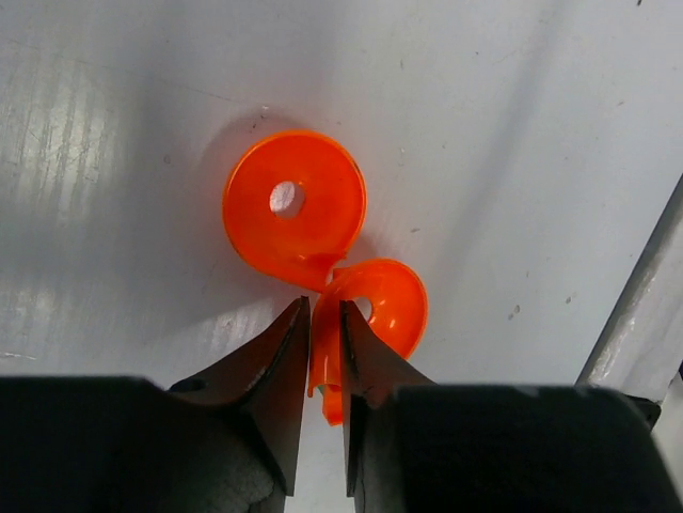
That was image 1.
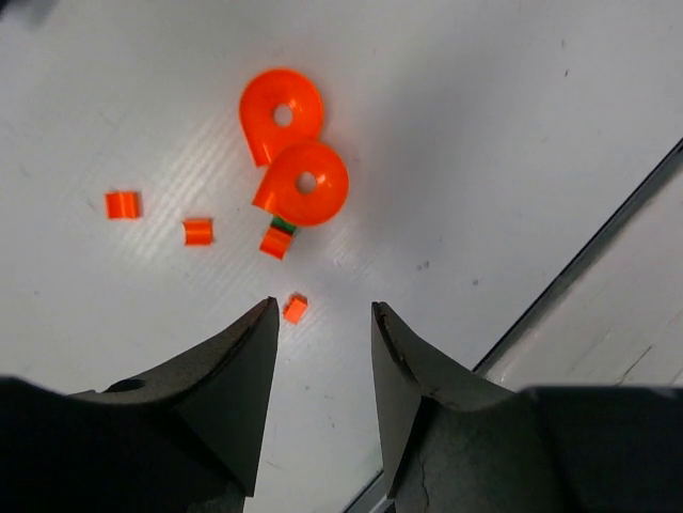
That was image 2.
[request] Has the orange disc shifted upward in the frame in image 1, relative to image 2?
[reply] No
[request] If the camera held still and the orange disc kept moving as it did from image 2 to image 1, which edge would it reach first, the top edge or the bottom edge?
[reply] The bottom edge
